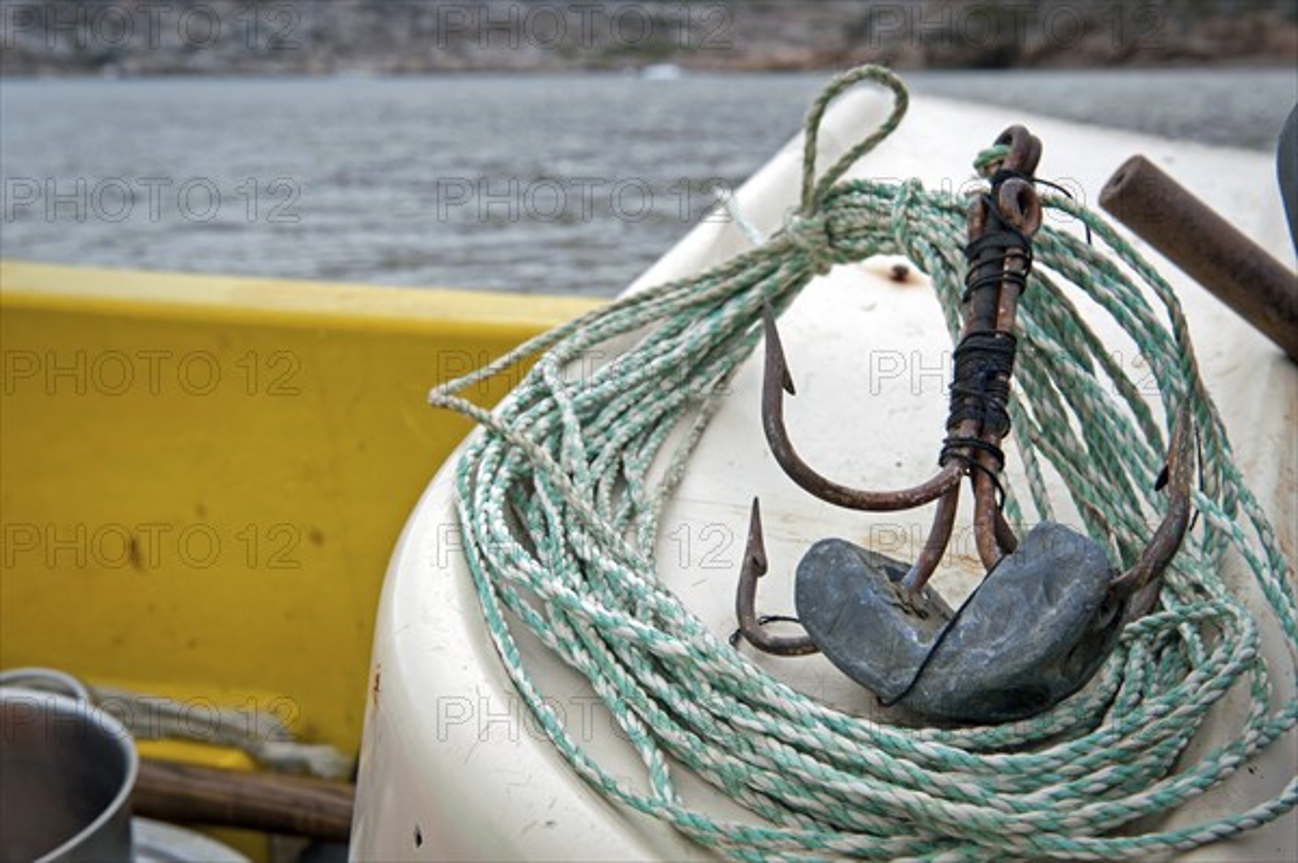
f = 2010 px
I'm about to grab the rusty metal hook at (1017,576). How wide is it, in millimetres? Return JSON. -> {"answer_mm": 188}
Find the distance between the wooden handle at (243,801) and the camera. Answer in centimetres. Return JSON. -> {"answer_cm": 105.7}
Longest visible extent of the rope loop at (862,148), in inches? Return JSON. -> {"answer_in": 2.6}
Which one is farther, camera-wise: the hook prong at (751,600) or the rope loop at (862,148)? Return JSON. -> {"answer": "rope loop"}
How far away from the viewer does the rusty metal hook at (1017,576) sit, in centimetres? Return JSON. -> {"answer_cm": 61.5}
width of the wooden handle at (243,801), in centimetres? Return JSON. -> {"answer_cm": 2.8}
